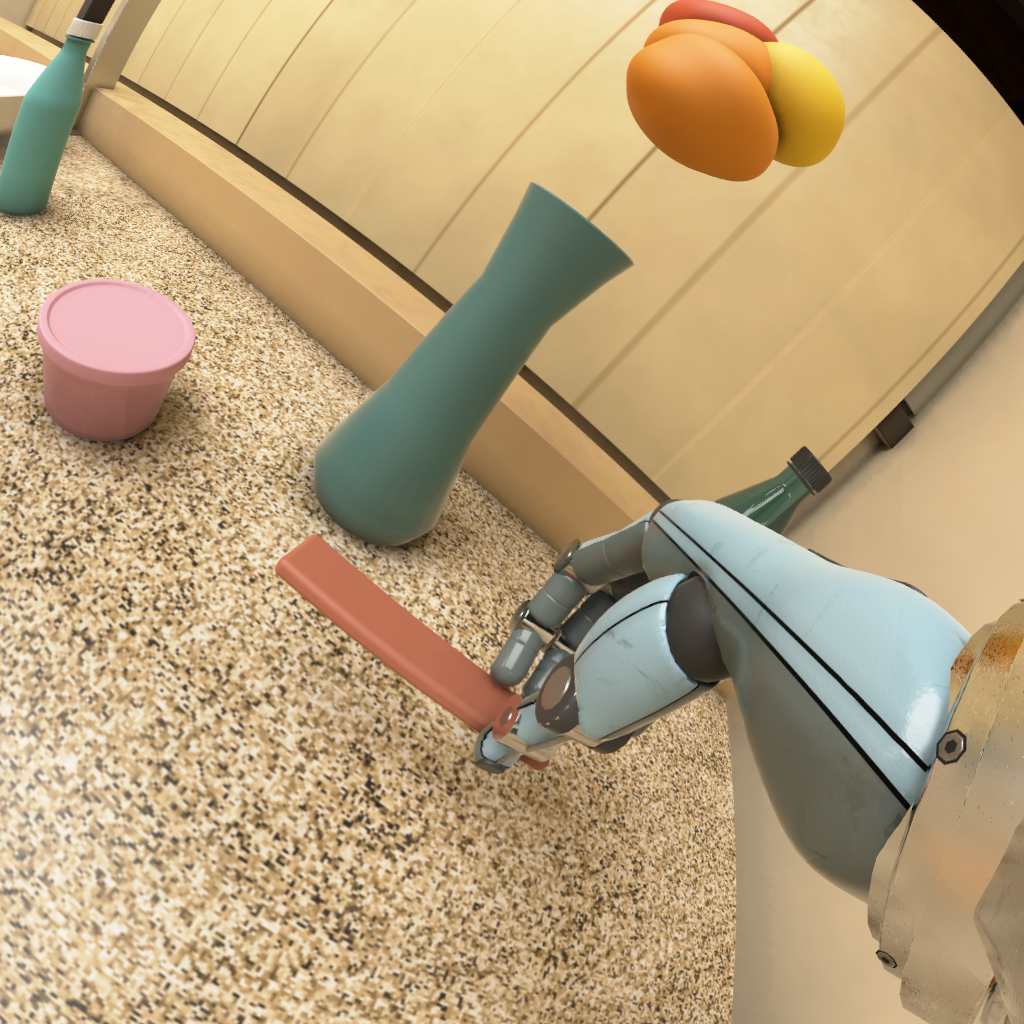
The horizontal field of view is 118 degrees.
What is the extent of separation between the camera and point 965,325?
0.549m

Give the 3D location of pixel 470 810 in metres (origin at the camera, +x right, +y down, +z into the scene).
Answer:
(-0.022, 0.162, 0.236)

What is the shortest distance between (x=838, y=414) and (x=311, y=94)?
1115 mm

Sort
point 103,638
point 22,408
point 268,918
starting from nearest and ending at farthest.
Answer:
point 268,918 → point 103,638 → point 22,408

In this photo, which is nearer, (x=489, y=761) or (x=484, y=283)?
(x=489, y=761)

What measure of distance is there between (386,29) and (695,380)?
85.5 cm

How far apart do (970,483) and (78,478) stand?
0.905m

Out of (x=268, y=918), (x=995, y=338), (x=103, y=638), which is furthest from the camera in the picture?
(x=995, y=338)

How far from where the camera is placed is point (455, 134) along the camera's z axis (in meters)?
0.653

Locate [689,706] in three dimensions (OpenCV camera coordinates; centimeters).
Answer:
(17.8, 19.5, 45.2)

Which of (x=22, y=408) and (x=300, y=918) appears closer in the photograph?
(x=300, y=918)

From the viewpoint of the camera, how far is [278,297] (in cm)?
44.8

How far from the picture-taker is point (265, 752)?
0.189 metres

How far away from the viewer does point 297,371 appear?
404 millimetres

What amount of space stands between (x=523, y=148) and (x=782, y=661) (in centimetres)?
83.2

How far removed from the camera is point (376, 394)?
0.993 ft

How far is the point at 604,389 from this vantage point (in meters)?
0.780

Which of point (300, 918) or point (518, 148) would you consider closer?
point (300, 918)

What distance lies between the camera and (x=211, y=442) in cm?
28.7

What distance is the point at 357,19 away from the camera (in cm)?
57.1

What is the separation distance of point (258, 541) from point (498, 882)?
23.4cm

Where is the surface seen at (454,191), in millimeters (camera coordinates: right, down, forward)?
(-94, -526, 697)

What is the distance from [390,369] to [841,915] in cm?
67.2
